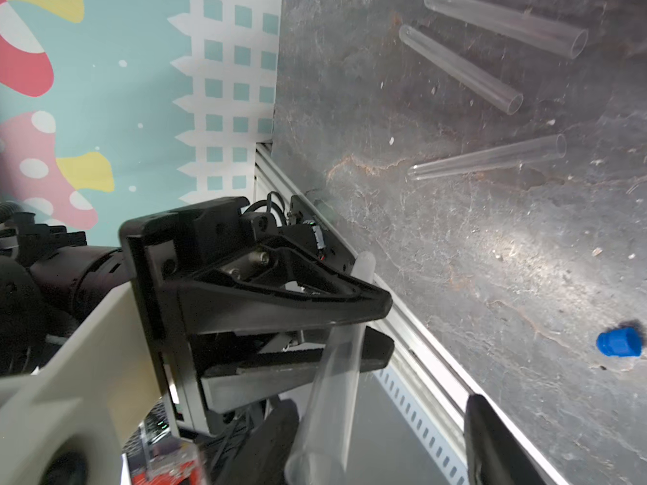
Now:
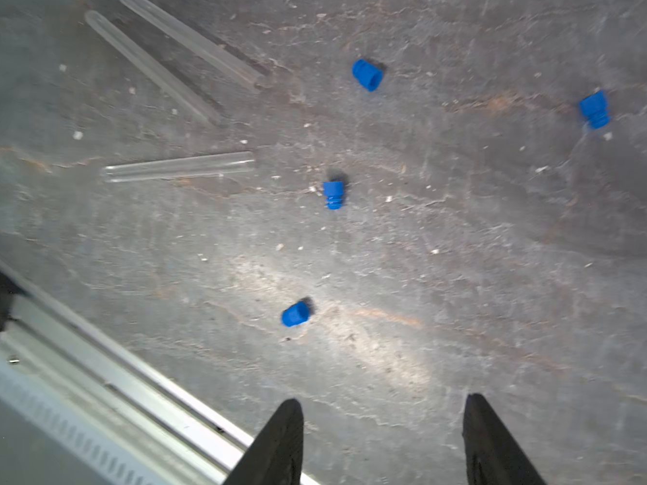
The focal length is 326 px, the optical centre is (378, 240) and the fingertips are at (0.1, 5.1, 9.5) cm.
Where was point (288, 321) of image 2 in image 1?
[608, 348]
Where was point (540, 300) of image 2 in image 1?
out of view
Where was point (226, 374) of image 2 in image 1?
[517, 381]
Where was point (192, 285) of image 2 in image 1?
[484, 281]
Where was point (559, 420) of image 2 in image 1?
out of view
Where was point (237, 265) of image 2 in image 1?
[536, 267]
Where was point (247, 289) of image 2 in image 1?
[548, 296]
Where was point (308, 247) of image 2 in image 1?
[645, 257]
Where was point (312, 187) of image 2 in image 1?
out of view
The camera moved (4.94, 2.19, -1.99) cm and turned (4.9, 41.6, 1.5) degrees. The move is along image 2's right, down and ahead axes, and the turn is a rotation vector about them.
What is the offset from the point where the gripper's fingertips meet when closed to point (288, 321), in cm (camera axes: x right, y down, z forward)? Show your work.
Same point in image 1: (608, 348)
Lens distortion: small
Without the rotation = (608, 348) rotated by (-4.9, -41.6, -1.5) degrees = (346, 355)
Parallax in x = 346 - 288 = 58 px
Pixels from centre = 346 - 378 = -32 px
Depth = (focal length · move right - pixels from centre · move ahead) / parallax = (326 · 4.94 - (-32) · (-1.99)) / 58 = (1610.44 - 63.68) / 58 = 1546.76 / 58 = 26.7 cm
Right of the camera ≈ -7.3 cm
Down from the camera ≈ 6.2 cm
Offset = (right, down, depth) - fingertips = (-7.3, 6.2, 26.7) - (0.1, 5.1, 9.5) = (-7.4, 1.1, 17.2) cm
Would the fingertips close on that exact spot? no
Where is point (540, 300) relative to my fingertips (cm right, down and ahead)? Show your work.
Same point in image 1: out of view, so can't triangulate
Depth by eye ≈ 24.3 cm
Right of the camera ≈ 12.1 cm
Down from the camera ≈ 4.2 cm
Offset = (right, down, depth) - fingertips = (12.1, 4.2, 24.3) - (0.1, 5.1, 9.5) = (12.0, -0.9, 14.8) cm
Would the fingertips close on that exact spot? no
